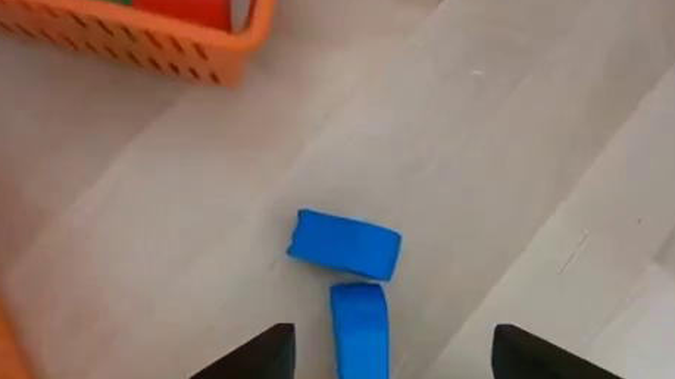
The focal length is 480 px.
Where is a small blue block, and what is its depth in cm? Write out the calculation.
Location: (346, 244)
Opposite edges: (294, 231), (397, 258)
Size in pixels = √((397 - 294)² + (258 - 231)²) = 106 px
True size ≈ 3.8 cm
Distance from the camera = focal length · true size / size in pixels = 480 · 3.8 / 106 = 17.2 cm
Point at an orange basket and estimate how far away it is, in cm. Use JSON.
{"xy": [159, 37], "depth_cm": 13.6}
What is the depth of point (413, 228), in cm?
19.3
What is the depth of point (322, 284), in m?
0.19
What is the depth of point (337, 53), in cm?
19.2
